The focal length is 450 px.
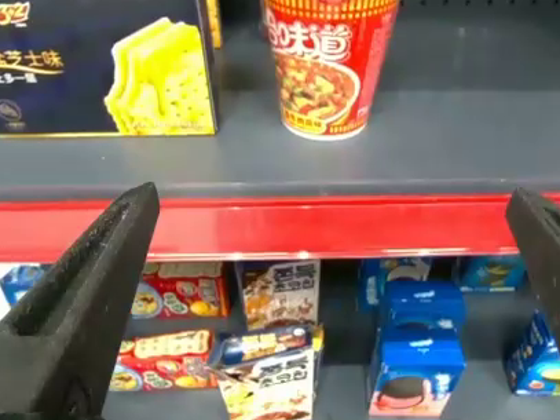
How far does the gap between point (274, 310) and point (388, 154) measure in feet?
1.239

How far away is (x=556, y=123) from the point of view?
13.55 inches

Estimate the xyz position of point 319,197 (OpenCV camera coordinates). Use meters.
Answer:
(0.026, -0.008, 0.287)

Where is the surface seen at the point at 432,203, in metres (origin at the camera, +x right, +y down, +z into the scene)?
(0.098, -0.004, 0.285)

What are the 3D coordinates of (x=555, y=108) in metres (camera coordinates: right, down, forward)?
(0.227, -0.084, 0.361)

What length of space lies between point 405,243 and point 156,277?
1.472ft

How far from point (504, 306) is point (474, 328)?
0.218 feet

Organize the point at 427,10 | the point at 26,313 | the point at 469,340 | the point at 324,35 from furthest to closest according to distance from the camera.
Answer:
1. the point at 469,340
2. the point at 427,10
3. the point at 324,35
4. the point at 26,313

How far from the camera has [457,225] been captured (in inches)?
11.44

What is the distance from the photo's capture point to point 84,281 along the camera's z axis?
0.090m

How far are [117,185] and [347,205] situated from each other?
0.487 feet

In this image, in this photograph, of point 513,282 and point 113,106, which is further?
point 513,282

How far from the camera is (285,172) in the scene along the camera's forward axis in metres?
0.300

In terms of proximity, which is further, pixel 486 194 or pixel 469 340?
pixel 469 340

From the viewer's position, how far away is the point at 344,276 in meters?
0.743

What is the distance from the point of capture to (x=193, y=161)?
0.310 m

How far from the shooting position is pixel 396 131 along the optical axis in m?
0.335

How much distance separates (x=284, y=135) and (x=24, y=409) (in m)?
0.283

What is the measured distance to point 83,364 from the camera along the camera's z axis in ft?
0.269

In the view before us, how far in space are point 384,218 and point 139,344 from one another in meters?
0.420

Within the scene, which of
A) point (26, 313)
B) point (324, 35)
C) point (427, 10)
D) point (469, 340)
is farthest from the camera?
point (469, 340)

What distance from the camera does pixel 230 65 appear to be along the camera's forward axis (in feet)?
1.368

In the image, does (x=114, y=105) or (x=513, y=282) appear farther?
(x=513, y=282)
